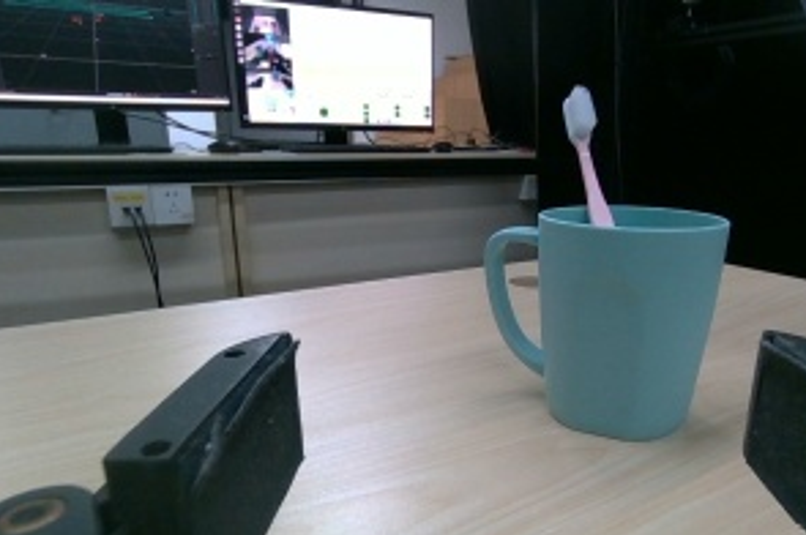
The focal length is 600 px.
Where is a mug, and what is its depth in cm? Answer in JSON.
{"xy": [632, 274], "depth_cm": 24.8}
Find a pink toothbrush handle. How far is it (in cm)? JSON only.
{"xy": [599, 211], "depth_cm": 31.2}
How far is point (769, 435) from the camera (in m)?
0.10
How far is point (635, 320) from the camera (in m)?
0.26
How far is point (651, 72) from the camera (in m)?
1.48
